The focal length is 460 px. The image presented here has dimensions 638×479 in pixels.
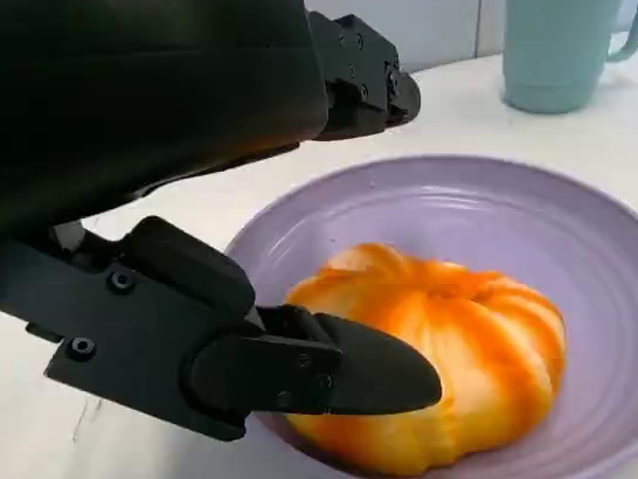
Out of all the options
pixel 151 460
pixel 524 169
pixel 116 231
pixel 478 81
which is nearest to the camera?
pixel 151 460

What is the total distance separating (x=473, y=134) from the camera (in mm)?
325

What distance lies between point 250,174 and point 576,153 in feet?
0.701

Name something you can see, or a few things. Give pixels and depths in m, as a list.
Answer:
- plate (609, 216): 0.196 m

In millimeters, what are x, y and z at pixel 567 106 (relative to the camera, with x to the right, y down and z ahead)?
(176, -95, 321)

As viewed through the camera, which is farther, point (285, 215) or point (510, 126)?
point (510, 126)

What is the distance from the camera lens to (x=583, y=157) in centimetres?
27.6

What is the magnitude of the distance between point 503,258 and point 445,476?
113 mm

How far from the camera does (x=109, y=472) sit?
0.585ft

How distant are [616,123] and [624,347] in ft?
0.642

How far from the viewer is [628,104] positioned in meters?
0.314

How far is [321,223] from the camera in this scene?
0.840ft

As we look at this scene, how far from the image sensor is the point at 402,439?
0.427ft

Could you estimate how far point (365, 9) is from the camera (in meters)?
0.394

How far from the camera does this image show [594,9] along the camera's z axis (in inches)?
10.79

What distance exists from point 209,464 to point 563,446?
0.409 feet

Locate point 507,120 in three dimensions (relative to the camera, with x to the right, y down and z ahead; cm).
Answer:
(13.8, -8.7, 33.2)

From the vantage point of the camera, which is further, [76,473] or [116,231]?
[116,231]
